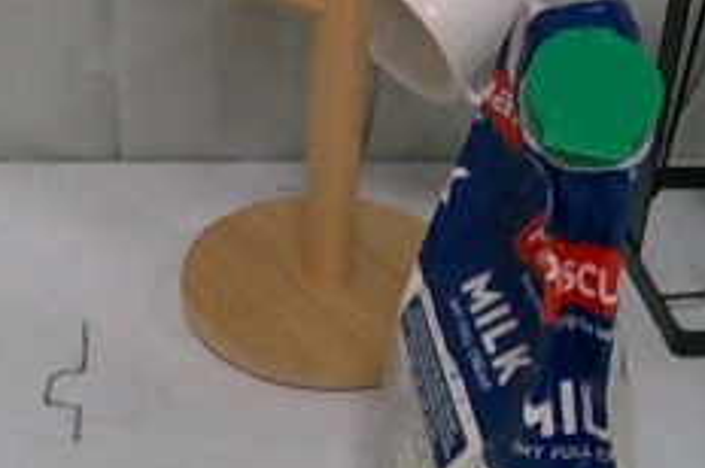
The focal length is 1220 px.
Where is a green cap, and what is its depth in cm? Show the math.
Pixel: (597, 89)
Edge pixels: (529, 66), (651, 127)
Span in pixels = sqrt((651 - 529)**2 + (127 - 66)**2) = 136 px
Actual span ~ 2.9 cm
Depth = focal length * actual span / span in pixels = 1220 * 2.9 / 136 = 26.0 cm
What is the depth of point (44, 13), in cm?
56.4
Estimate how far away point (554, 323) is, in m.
0.279
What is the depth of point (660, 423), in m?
0.467
